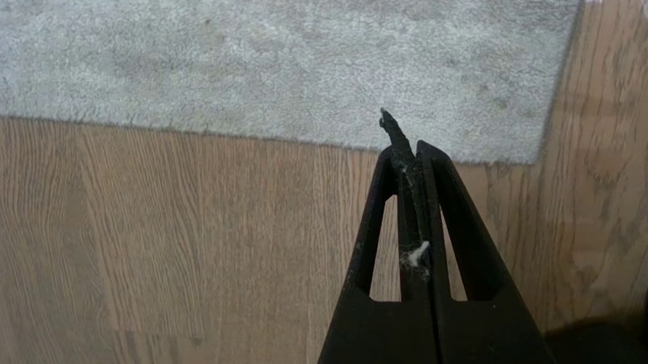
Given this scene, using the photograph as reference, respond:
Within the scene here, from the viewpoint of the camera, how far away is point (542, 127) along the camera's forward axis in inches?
17.73

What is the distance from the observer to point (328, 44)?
0.45 metres

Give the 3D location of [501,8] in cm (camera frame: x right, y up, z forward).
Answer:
(15.9, 15.6, 41.0)

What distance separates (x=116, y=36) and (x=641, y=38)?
1.633 ft

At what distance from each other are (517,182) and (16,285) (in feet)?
2.05

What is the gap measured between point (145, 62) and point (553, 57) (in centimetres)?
38.8

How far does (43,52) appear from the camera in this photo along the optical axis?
1.607ft

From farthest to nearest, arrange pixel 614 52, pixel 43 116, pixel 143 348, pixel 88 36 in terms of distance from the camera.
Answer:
pixel 143 348 → pixel 43 116 → pixel 88 36 → pixel 614 52

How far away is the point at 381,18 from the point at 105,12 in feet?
0.85

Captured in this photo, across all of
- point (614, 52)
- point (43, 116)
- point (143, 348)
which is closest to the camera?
point (614, 52)

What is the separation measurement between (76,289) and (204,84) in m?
0.34

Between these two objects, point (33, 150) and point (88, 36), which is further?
point (33, 150)

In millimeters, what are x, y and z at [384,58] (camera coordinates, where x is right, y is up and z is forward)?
(57, 116, 444)

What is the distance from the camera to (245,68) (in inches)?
18.39

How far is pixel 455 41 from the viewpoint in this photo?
42.7 cm

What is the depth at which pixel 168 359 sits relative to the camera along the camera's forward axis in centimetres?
65.7

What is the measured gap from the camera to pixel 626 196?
481mm

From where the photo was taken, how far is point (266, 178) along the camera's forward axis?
20.66 inches

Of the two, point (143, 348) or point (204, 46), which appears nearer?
point (204, 46)

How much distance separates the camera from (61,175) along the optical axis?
1.831ft

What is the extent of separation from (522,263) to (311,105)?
301 mm

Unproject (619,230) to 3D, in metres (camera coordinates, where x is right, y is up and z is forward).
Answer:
(0.330, -0.054, 0.498)
